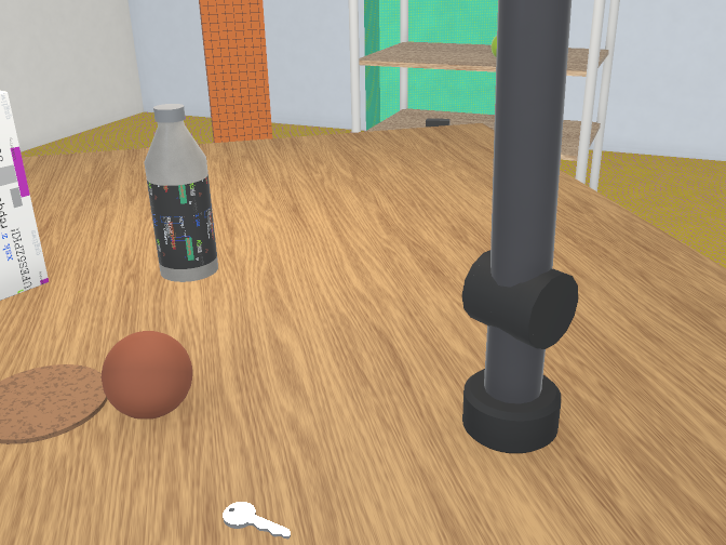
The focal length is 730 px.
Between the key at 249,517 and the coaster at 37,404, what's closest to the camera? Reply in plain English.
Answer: Looking at the key at 249,517 and the coaster at 37,404, what sits nearer the lens is the key.
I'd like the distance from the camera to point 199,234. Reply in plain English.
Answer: As far as I can tell, point 199,234 is 78cm from the camera.
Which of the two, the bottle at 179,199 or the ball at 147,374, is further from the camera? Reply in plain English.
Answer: In this photo, of the bottle at 179,199 and the ball at 147,374, the more distant one is the bottle.
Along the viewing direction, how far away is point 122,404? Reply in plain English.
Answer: As far as I can tell, point 122,404 is 54cm from the camera.
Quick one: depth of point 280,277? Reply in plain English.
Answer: Point 280,277 sits 80cm from the camera.
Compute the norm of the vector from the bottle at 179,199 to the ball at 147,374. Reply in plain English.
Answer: In the real scene, the bottle at 179,199 and the ball at 147,374 are separated by 27cm, point to point.
